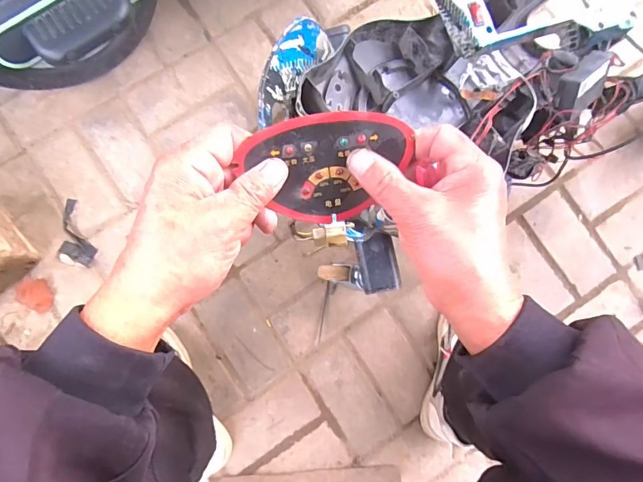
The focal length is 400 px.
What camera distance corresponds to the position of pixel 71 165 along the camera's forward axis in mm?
743

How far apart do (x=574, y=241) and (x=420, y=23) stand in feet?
1.708

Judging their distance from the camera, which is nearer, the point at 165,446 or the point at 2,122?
the point at 165,446

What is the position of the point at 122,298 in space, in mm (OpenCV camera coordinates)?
(-113, 33, 225)

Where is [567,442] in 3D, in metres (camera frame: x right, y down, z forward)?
(0.133, 0.109, 0.223)

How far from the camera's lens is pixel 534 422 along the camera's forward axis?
226 mm

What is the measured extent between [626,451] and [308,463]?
61.2 cm

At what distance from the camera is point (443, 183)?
267 mm

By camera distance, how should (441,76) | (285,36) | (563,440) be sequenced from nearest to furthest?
(563,440) < (285,36) < (441,76)

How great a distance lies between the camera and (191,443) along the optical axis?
1.887 feet

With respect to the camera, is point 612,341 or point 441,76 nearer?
point 612,341

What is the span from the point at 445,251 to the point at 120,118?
28.63 inches

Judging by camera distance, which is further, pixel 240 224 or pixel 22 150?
pixel 22 150

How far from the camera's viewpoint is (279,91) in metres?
0.467

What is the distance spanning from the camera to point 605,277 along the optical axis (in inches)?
30.96

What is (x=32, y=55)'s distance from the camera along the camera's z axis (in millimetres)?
535

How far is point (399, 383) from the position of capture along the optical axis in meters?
0.727

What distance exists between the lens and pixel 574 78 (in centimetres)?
51.2

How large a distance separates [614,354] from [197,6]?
0.877 metres

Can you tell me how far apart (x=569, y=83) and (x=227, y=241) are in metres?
0.499

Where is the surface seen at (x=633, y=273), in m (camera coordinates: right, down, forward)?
(0.593, 0.063, 0.788)

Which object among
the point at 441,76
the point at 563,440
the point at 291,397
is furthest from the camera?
the point at 291,397

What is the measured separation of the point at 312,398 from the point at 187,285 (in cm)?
56.1
